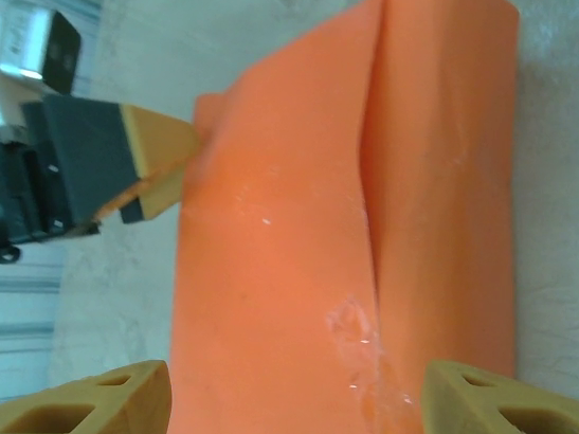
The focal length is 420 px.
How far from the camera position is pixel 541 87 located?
0.169 metres

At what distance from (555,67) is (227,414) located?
0.194m

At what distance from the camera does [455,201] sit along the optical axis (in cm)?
12.4

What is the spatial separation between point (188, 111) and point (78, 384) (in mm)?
348

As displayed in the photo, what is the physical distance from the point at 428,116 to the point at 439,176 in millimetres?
18

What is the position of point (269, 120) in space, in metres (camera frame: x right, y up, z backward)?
(-0.008, 0.040, -0.172)

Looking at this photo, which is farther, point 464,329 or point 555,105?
point 555,105

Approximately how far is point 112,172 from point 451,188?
146 millimetres

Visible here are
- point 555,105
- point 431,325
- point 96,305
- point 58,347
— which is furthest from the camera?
point 58,347

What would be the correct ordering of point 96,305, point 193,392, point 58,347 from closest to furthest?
1. point 193,392
2. point 96,305
3. point 58,347

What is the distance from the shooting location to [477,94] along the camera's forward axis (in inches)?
5.23

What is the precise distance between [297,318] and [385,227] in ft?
0.156

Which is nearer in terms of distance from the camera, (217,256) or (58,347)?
(217,256)

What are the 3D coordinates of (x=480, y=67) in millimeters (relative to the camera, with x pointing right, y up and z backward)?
(62, 49, -135)

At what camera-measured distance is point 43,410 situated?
0.234 feet

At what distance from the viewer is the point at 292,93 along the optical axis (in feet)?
0.540

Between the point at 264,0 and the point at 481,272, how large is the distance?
281mm

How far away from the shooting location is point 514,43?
0.498ft

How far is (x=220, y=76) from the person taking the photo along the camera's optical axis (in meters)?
0.360

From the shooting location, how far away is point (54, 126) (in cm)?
18.8

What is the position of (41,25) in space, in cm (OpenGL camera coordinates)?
(-13.6, 10.5, -23.1)

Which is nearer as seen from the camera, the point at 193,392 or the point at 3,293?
the point at 193,392

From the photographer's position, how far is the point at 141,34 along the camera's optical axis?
51.8 cm
